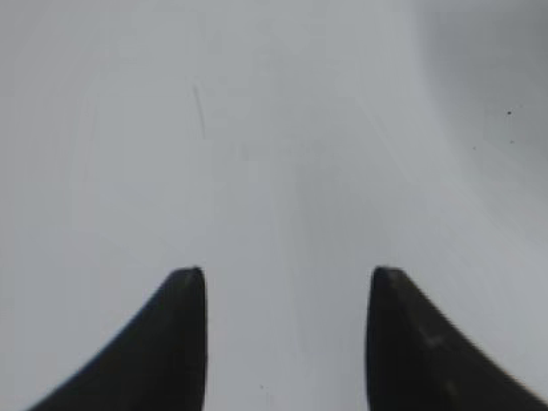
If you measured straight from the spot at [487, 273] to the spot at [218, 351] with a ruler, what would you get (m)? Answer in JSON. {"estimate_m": 0.158}
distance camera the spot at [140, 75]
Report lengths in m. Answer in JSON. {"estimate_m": 0.408}
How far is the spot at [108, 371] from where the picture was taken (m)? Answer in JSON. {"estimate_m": 0.085}
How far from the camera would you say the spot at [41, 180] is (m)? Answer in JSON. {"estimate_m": 0.399}
